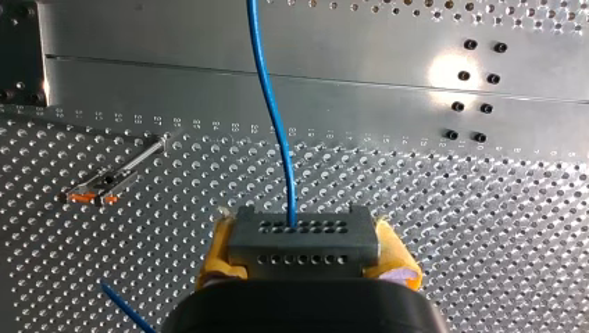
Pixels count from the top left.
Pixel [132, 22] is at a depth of 40.5 centimeters.
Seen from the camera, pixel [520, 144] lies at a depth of 44.5 centimeters.
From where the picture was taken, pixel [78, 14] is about 40.2 centimeters away.
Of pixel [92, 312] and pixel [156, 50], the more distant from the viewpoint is pixel [92, 312].
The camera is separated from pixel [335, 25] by 40.7 centimeters.
